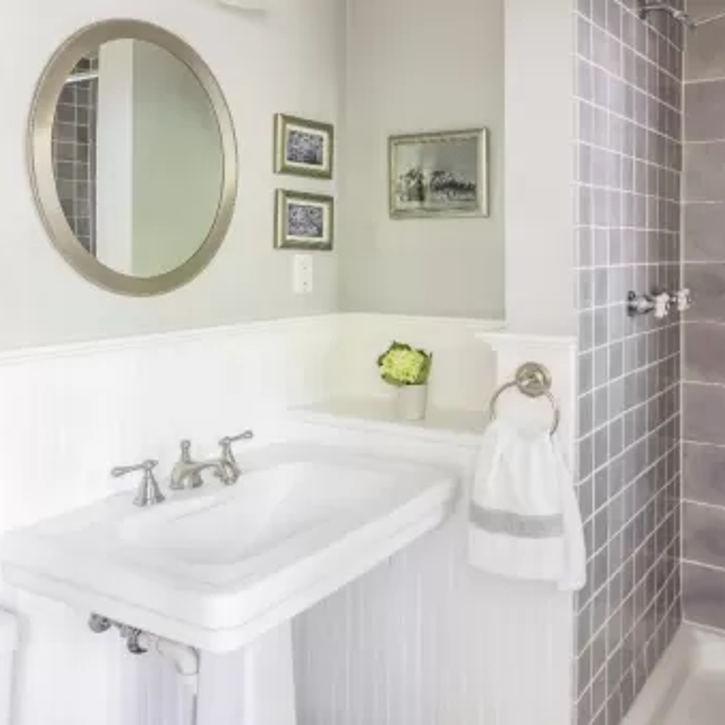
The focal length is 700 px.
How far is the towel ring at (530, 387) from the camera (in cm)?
161.7
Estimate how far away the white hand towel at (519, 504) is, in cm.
153.6
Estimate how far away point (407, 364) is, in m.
1.969
